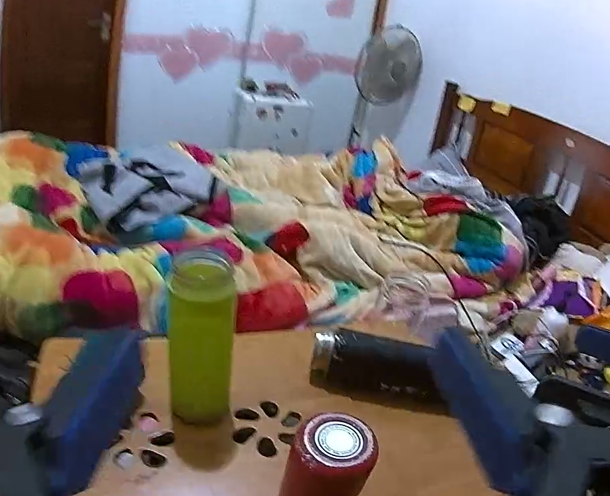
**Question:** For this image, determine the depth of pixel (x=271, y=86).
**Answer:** 194.6 centimeters

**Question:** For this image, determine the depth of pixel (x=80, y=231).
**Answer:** 85.6 centimeters

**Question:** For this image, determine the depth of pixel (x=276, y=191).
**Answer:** 116.8 centimeters

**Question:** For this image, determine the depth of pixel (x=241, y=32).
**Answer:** 203.6 centimeters

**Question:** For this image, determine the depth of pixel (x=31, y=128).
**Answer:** 230.0 centimeters

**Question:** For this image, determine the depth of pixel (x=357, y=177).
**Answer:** 122.6 centimeters

